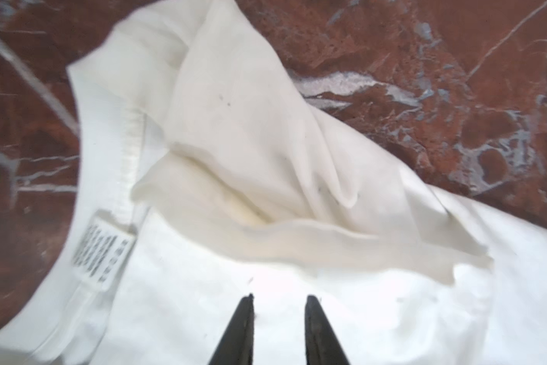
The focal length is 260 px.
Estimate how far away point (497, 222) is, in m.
0.146
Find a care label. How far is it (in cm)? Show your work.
Location: (99, 258)
Edge pixels: (86, 282), (115, 227)
Apparent size = sqrt((115 - 86)**2 + (282 - 227)**2) = 62 px
Physical size ~ 3.0 cm
Depth = focal length * physical size / apparent size = 260 * 3.0 / 62 = 12.6 cm
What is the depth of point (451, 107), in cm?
14.0
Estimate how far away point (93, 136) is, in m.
0.130
